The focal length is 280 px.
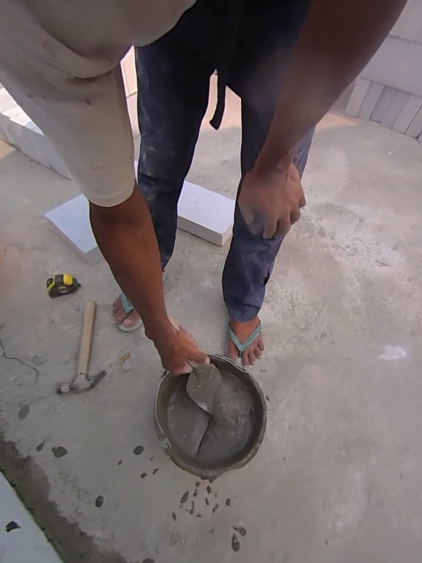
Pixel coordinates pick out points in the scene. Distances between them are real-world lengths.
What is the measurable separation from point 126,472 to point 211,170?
1.284 meters

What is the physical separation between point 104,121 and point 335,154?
4.916ft

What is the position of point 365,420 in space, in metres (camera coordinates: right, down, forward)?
(0.418, 0.376, 0.759)

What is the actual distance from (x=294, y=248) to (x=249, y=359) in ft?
1.648

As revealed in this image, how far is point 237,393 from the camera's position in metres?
0.668

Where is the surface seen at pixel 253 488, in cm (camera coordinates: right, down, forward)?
(10.2, 49.6, 67.1)

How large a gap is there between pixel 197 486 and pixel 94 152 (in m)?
0.741

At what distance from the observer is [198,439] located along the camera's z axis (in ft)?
2.107

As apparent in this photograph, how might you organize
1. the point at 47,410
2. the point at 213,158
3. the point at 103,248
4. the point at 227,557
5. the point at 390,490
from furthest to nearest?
the point at 213,158 > the point at 47,410 > the point at 390,490 > the point at 227,557 > the point at 103,248

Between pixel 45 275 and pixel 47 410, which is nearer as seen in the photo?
pixel 47 410

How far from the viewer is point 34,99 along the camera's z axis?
0.213 m

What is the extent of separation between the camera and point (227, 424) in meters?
0.642

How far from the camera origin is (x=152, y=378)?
82.3 cm

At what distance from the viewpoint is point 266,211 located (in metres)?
0.518

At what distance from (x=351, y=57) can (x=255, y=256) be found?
42.2 centimetres

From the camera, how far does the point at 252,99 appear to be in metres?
0.488

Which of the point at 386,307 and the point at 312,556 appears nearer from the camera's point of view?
the point at 312,556

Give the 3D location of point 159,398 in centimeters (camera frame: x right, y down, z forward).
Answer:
(-11.6, 26.5, 63.5)

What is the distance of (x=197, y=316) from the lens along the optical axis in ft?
3.034

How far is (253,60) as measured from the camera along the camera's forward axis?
1.482ft

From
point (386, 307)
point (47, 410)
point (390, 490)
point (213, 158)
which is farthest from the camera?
point (213, 158)

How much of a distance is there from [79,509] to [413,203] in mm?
1618

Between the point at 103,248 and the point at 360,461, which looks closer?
the point at 103,248
